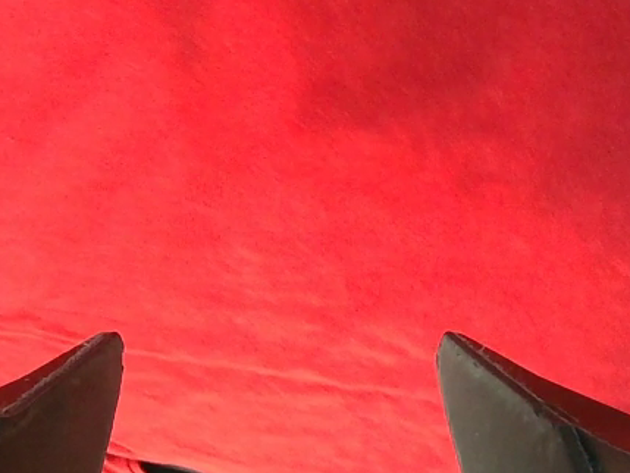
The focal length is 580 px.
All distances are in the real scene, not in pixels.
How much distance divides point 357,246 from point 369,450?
0.130 m

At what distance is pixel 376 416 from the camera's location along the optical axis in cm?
26.0

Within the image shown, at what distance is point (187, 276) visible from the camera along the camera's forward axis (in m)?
0.235

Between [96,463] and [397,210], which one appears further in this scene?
[397,210]

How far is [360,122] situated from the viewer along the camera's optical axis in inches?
6.73

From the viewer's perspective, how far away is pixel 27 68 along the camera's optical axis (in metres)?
0.191

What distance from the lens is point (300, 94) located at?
0.559ft

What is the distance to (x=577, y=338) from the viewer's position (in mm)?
198

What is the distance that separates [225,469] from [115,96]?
0.779 ft

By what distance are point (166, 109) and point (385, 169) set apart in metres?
0.073

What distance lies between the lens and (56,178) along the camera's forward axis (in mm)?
220

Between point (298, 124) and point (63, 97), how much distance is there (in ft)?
0.274

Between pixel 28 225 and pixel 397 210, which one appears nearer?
pixel 397 210

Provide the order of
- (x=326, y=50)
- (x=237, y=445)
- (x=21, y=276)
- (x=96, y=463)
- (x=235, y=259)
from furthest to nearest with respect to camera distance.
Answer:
(x=237, y=445), (x=21, y=276), (x=235, y=259), (x=326, y=50), (x=96, y=463)

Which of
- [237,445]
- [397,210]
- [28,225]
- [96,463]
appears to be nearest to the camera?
[96,463]

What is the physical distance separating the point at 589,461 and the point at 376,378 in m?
0.170

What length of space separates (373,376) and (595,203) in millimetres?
116

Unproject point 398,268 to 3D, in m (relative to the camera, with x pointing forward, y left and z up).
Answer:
(0.201, -0.029, -0.011)

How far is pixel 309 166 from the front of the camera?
185mm

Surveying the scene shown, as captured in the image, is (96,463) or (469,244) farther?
(469,244)

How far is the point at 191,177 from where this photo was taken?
0.201m

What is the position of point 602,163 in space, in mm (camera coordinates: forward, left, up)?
(159, -77, 19)

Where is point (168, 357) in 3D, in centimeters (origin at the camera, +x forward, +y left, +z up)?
(27.7, 7.2, -6.0)
